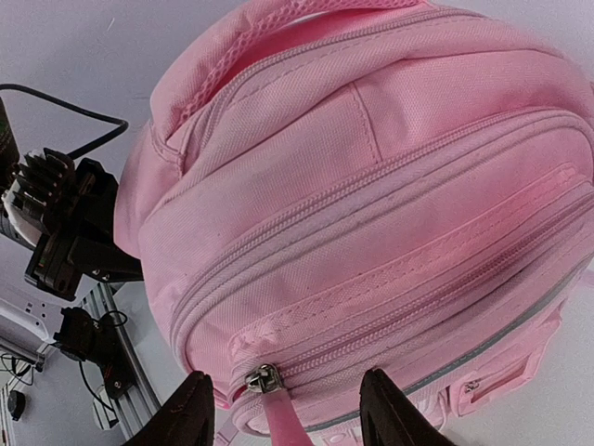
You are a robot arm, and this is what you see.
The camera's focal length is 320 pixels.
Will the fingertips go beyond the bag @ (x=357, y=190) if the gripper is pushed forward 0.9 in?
no
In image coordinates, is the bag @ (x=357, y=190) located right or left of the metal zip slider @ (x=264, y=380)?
right
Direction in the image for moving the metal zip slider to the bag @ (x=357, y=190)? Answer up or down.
up
